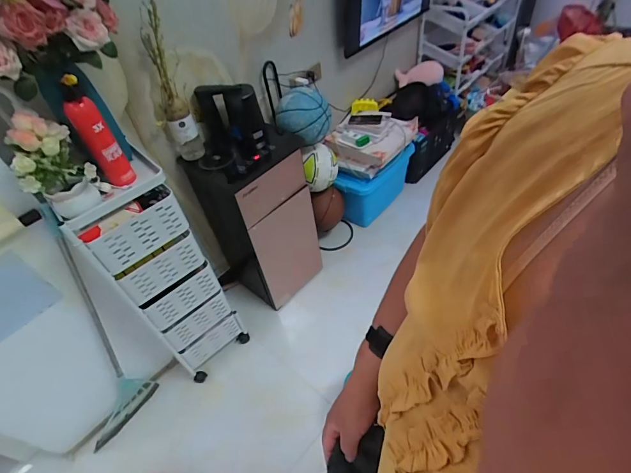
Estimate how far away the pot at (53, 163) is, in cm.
83.8
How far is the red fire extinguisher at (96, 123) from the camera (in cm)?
90.5
